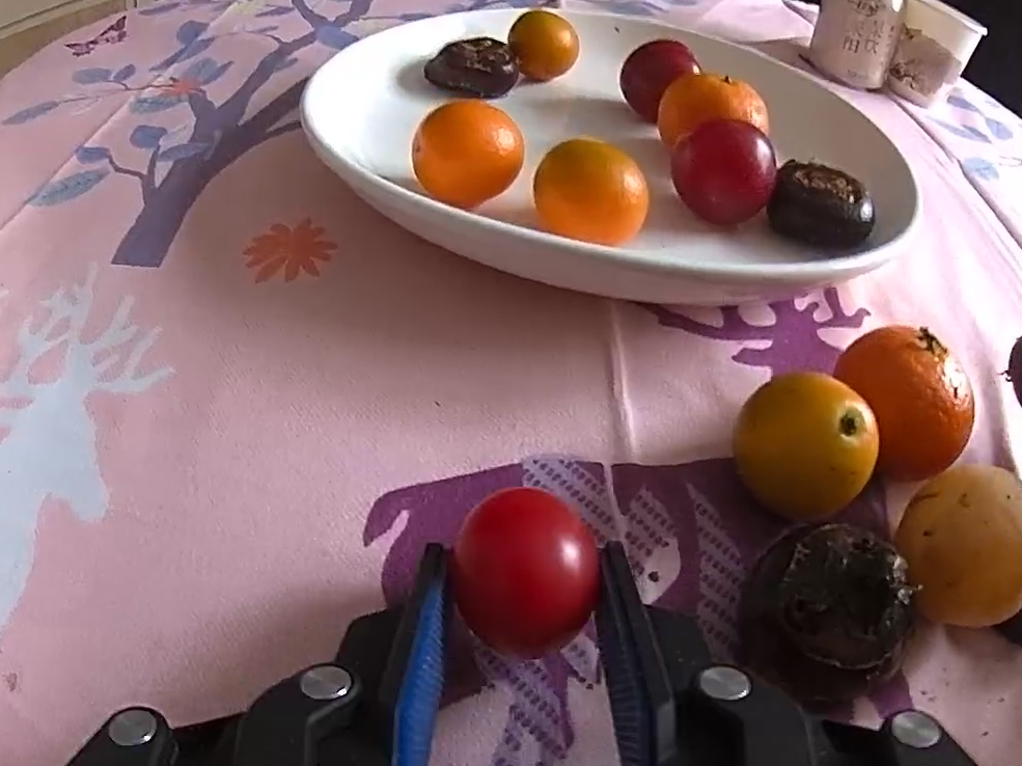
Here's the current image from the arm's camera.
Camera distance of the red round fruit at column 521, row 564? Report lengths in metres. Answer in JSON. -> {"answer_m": 0.107}
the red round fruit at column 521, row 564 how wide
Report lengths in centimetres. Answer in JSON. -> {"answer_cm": 2.6}
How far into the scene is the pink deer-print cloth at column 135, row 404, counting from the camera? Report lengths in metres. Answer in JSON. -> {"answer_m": 0.160}
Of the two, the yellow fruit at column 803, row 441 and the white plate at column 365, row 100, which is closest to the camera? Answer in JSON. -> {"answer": "yellow fruit"}
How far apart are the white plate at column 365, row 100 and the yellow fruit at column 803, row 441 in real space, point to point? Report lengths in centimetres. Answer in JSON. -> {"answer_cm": 22.4}
